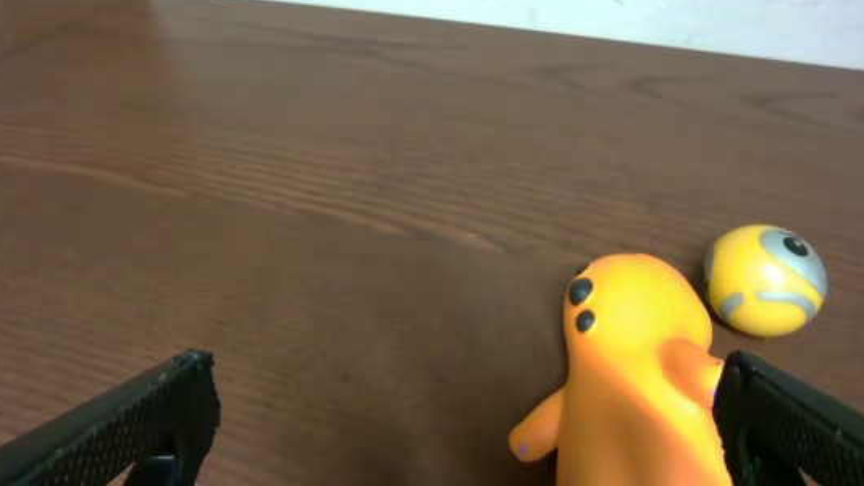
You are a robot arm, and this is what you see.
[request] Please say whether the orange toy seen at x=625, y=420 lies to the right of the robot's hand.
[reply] Yes.
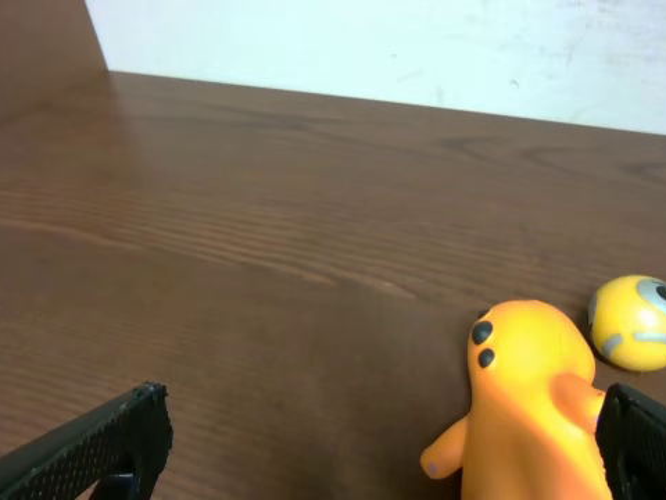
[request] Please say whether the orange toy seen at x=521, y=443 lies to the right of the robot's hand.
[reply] Yes.
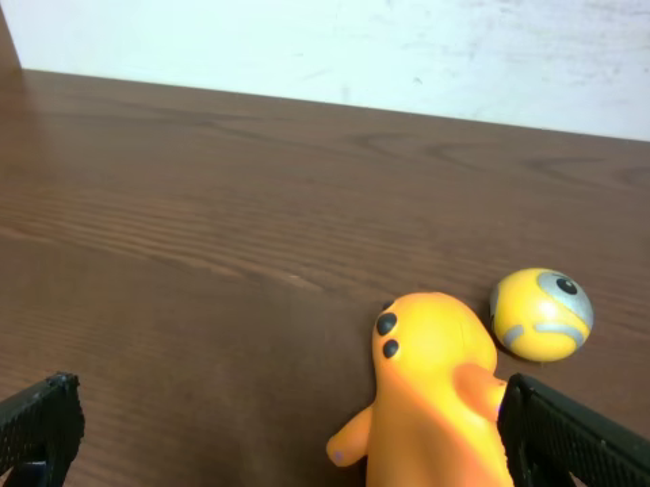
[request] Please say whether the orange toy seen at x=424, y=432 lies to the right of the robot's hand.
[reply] Yes.
